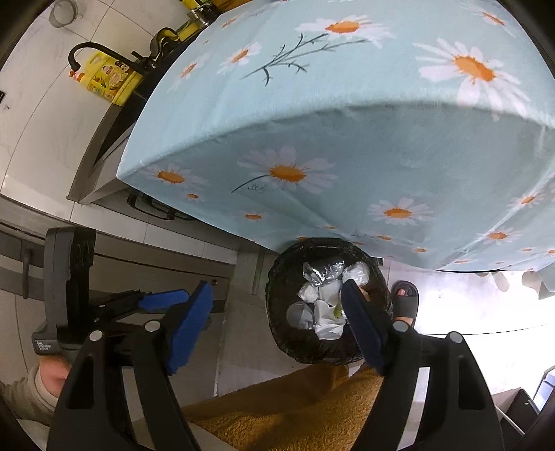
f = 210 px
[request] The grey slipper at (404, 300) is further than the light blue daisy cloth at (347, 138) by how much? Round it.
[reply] 23 inches
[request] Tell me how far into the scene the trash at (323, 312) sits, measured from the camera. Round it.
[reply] 17 inches
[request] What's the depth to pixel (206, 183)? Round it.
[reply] 7 inches
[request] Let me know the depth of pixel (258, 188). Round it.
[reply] 7 inches
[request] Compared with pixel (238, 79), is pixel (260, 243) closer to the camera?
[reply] no
